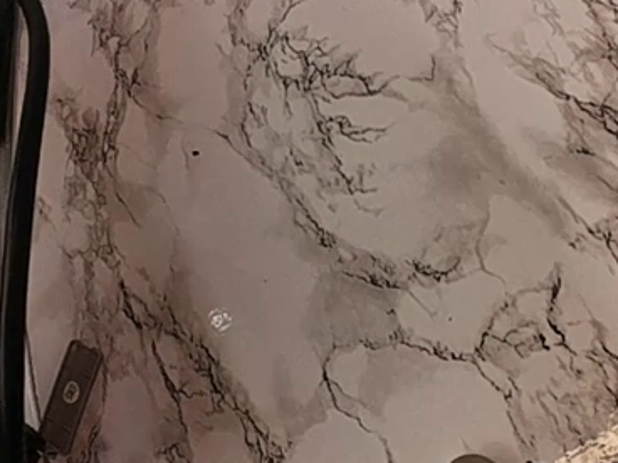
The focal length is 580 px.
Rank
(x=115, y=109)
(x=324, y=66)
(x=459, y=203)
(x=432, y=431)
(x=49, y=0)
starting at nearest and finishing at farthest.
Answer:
(x=432, y=431) < (x=459, y=203) < (x=324, y=66) < (x=115, y=109) < (x=49, y=0)

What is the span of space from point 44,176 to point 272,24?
17.3 cm

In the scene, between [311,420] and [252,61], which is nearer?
[311,420]

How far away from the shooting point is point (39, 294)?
1.001 feet

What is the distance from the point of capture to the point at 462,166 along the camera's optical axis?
0.243 metres

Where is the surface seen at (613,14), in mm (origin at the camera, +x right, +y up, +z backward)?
(151, 109, -247)

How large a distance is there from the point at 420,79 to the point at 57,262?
22.1cm

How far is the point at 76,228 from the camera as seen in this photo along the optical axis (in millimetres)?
315

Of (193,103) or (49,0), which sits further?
(49,0)

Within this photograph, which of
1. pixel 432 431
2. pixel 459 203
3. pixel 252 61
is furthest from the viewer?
pixel 252 61

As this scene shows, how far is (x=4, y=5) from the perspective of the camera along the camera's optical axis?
451 millimetres

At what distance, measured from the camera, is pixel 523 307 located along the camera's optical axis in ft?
0.683

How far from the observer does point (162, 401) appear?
0.248 meters

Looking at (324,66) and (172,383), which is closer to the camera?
(172,383)

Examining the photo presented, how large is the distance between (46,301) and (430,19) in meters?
0.259

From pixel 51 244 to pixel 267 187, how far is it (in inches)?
5.57

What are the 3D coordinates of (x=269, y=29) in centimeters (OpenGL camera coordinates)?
(-2.5, 11.8, -32.6)

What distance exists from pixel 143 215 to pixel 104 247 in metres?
0.028

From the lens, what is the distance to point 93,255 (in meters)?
0.301

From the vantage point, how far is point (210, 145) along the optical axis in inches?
11.86

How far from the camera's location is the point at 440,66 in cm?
27.0

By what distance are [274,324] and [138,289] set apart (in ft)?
0.261

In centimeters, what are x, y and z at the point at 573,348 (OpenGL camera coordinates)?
(9.6, -4.4, -19.5)
